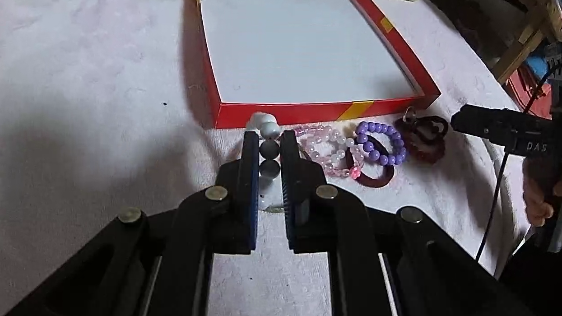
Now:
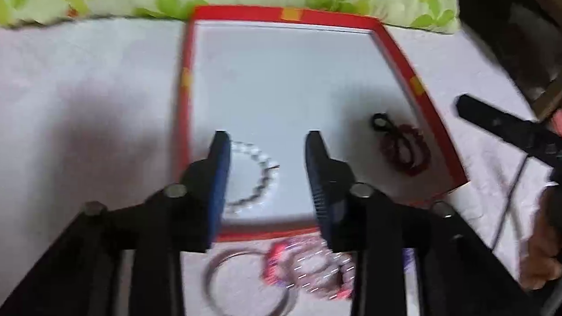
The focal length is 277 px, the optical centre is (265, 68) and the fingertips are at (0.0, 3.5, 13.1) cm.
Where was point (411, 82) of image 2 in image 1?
[381, 23]
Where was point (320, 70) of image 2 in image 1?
[304, 11]
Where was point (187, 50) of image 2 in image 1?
out of view
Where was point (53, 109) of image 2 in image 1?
[64, 34]
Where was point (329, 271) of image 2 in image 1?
[338, 155]
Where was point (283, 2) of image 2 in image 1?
out of view
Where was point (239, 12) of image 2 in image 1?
out of view
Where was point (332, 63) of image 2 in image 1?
[313, 7]
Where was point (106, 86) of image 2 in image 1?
[117, 15]
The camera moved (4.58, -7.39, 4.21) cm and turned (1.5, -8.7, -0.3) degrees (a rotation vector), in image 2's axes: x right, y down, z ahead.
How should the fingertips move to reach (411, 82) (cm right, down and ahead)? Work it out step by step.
Same point in image 1: (381, 23)
Lens distortion: too large to triangulate
Depth by eye ≈ 31.7 cm
Right of the camera ≈ 18.7 cm
Down from the camera ≈ 1.8 cm
Offset = (right, down, depth) - fingertips = (18.7, 1.8, 31.7) - (0.0, 3.5, 13.1) = (18.7, -1.7, 18.6) cm
If I closed now, would that point be between the fingertips? no
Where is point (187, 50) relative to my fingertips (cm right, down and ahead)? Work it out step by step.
Same point in image 1: out of view, so can't triangulate
Depth by eye ≈ 27.9 cm
Right of the camera ≈ -8.0 cm
Down from the camera ≈ -1.9 cm
Offset = (right, down, depth) - fingertips = (-8.0, -1.9, 27.9) - (0.0, 3.5, 13.1) = (-8.0, -5.4, 14.8) cm
If I closed now, would that point be between the fingertips? no
